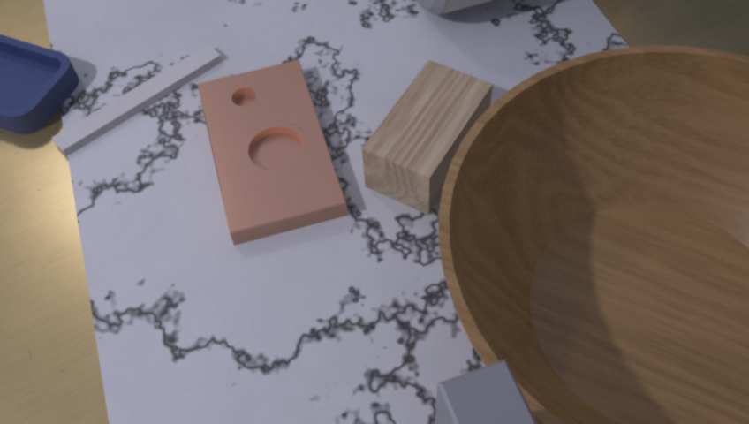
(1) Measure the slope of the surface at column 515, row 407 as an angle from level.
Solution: ~0 degrees
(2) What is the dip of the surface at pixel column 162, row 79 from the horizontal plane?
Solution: ~0 degrees
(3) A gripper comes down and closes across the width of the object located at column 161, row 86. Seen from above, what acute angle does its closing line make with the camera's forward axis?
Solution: ~42 degrees
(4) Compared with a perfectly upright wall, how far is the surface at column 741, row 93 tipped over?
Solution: ~21 degrees
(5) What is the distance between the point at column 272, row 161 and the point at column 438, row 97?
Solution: ~3 inches
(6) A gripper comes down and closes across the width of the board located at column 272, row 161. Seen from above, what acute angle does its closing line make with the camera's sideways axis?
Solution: ~13 degrees
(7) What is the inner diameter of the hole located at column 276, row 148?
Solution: ~1 inch
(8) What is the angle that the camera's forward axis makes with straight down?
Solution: ~34 degrees
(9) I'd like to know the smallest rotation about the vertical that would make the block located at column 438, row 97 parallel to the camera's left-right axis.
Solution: ~59 degrees
